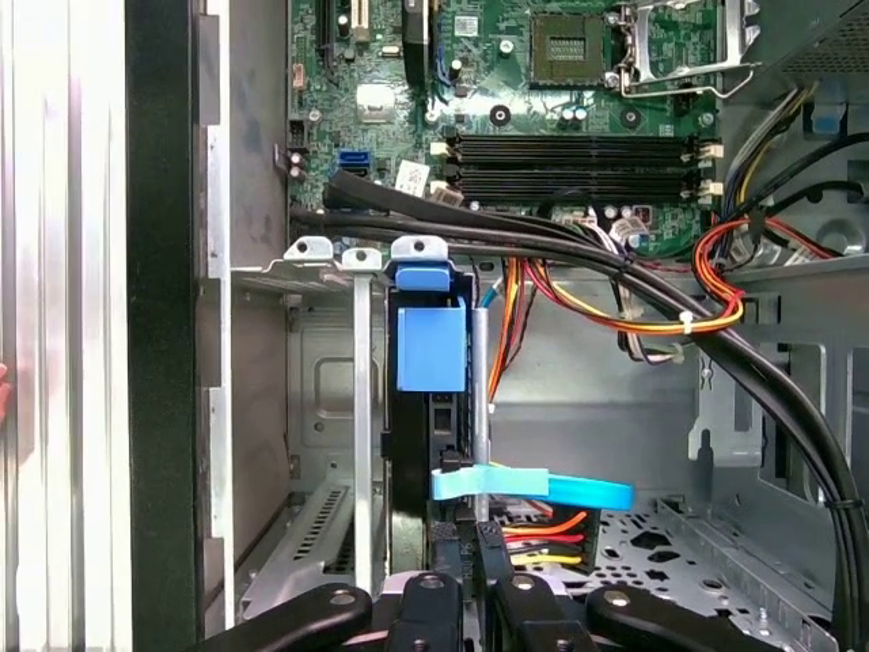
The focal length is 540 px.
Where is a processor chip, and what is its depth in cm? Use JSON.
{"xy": [565, 41], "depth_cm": 30.3}
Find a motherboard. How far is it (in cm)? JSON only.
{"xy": [471, 102], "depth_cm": 30.4}
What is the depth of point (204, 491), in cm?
15.5
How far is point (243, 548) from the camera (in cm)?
21.8
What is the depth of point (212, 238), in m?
0.156
